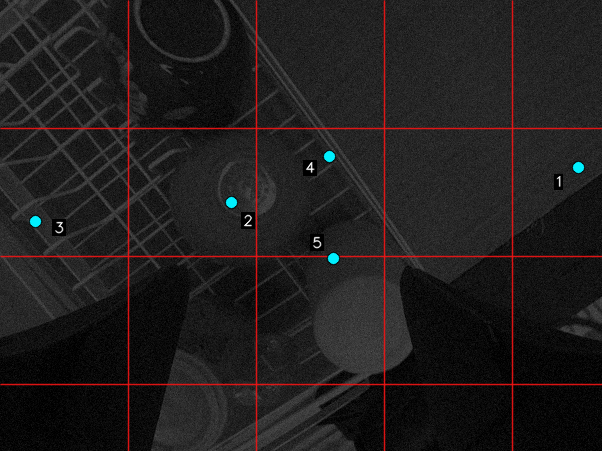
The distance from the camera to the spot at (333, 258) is 24.9 cm.
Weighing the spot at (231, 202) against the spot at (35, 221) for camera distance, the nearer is the spot at (231, 202).
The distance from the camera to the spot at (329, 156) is 36.5 cm.
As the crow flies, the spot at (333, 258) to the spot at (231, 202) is 8.1 cm.
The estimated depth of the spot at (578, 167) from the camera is 35.3 cm.
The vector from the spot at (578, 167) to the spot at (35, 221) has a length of 51.2 cm.
